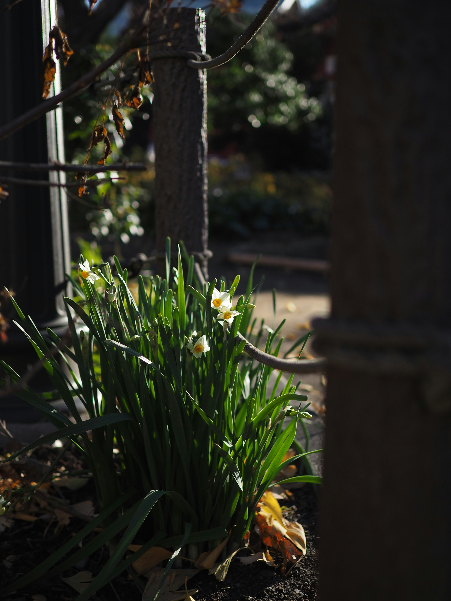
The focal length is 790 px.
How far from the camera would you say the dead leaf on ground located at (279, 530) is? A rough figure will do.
roughly 1038mm
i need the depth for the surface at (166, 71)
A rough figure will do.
roughly 1294mm
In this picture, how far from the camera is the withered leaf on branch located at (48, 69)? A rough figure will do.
roughly 789mm
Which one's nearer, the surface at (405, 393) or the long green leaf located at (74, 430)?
the surface at (405, 393)
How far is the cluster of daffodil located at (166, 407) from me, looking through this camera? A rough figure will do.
roughly 952mm
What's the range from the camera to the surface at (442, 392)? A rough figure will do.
roughly 611mm
